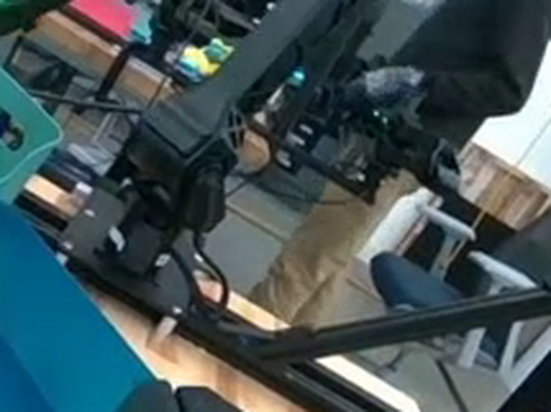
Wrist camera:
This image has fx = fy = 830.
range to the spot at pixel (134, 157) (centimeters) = 69.6
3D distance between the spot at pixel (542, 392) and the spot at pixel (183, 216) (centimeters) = 33.9
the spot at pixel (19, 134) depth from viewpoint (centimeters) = 62.8
